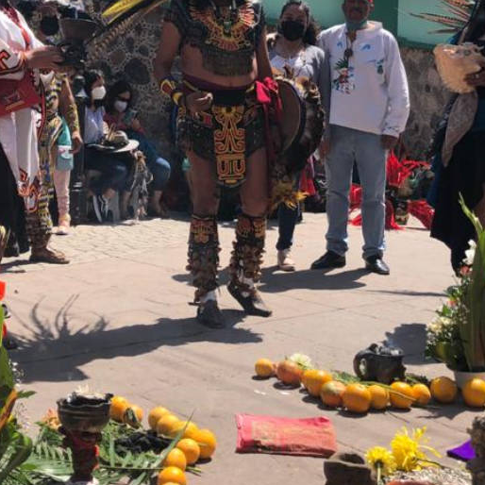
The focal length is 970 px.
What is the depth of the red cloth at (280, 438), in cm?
350.2
